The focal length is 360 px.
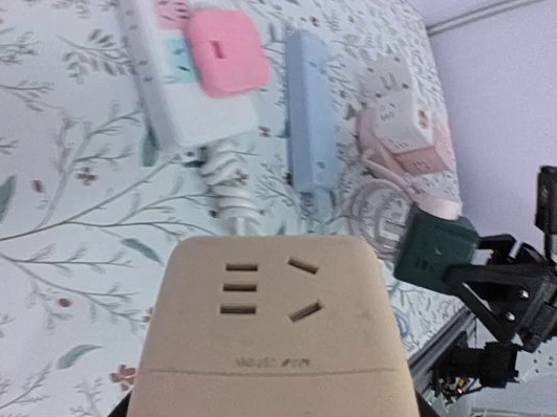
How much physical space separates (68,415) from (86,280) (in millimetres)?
89

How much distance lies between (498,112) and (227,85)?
750mm

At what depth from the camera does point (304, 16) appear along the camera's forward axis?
0.393 metres

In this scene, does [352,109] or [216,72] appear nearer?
[216,72]

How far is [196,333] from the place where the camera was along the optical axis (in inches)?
2.64

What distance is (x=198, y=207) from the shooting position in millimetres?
262

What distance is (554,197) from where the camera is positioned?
225mm

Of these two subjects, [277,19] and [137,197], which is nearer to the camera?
[137,197]

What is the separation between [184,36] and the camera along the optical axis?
0.229 meters

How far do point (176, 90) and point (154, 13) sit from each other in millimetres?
61

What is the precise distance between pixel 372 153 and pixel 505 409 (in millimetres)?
792

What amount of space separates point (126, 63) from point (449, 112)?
2.626 feet

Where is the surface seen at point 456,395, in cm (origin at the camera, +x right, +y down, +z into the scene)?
(35.6, 37.4, 58.8)

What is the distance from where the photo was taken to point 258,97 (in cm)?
32.0

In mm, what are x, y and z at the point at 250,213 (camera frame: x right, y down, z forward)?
(-20, 3, 255)

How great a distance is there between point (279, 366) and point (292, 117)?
299 millimetres

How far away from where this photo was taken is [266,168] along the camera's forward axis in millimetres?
318

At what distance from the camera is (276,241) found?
91mm

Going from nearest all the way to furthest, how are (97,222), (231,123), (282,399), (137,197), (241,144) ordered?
(282,399), (97,222), (137,197), (231,123), (241,144)

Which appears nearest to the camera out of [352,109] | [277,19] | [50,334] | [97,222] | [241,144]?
[50,334]

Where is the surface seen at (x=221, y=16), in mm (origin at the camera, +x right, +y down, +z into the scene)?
(-41, -140, 232)

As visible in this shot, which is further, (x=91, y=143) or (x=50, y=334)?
(x=91, y=143)

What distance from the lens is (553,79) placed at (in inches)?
24.16
